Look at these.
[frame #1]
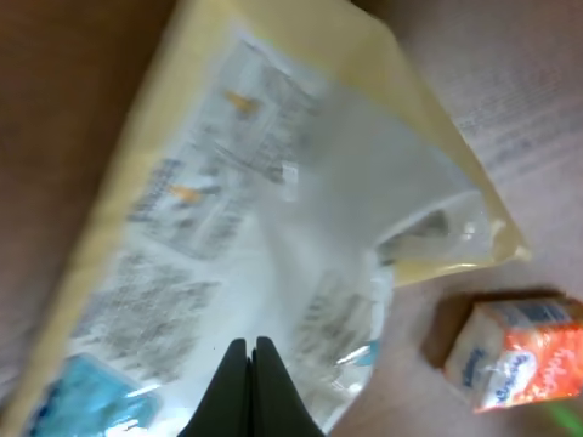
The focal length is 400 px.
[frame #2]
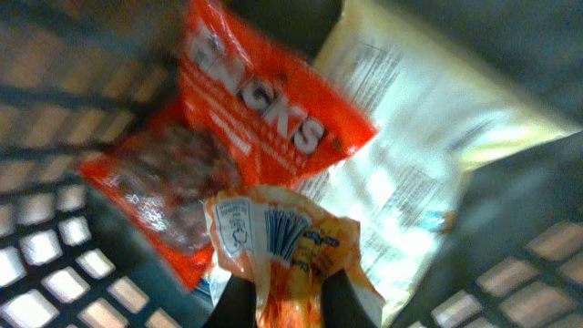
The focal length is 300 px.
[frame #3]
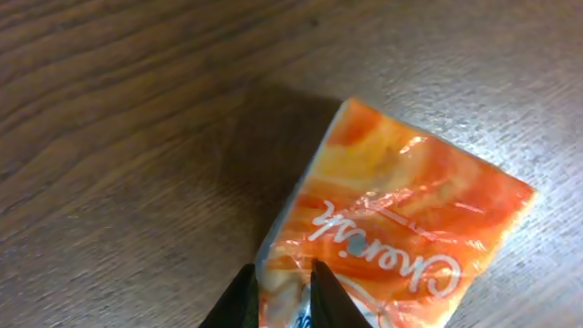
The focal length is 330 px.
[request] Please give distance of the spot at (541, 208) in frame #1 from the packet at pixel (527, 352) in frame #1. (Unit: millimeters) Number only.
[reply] 71
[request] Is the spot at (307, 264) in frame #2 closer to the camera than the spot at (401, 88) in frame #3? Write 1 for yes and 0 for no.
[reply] 1
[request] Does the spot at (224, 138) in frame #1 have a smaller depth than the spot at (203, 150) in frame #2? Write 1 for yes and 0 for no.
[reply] 1
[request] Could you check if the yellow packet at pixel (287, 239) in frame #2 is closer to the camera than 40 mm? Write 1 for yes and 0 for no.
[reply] 0
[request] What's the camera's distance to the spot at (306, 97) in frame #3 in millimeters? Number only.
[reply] 102
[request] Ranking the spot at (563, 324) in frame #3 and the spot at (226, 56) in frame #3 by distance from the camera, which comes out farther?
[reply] spot at (563, 324) in frame #3
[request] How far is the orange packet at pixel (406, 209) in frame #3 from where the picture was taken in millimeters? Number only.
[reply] 89
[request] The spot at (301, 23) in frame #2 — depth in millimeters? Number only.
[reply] 179
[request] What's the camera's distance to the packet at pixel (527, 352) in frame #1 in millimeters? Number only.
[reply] 202
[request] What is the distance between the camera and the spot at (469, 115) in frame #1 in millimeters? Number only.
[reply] 167
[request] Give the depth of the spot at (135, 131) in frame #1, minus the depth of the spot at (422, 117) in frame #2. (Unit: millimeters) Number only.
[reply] -26
